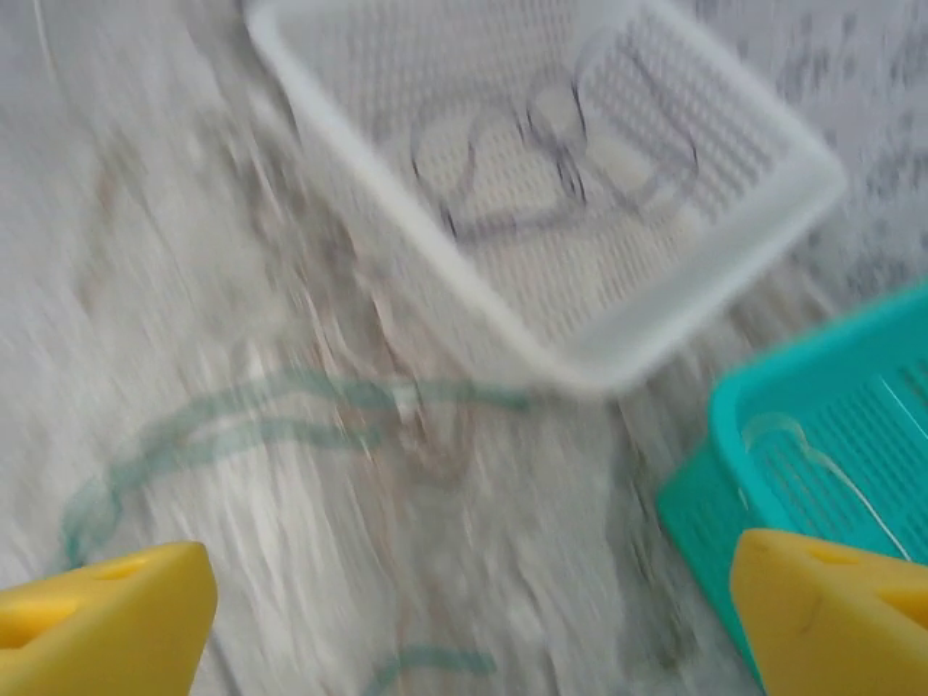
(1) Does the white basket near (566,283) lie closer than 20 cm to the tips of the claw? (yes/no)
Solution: No.
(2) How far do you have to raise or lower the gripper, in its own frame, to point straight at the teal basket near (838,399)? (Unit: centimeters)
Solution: 14.8 down
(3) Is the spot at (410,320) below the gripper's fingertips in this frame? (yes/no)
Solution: No.
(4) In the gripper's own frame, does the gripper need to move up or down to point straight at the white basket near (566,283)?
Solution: down
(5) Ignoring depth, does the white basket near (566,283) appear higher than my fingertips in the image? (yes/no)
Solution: Yes.
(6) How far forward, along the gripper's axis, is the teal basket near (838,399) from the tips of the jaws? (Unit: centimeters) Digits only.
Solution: 30.5
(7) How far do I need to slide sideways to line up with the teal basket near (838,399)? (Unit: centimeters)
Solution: 28.8 right
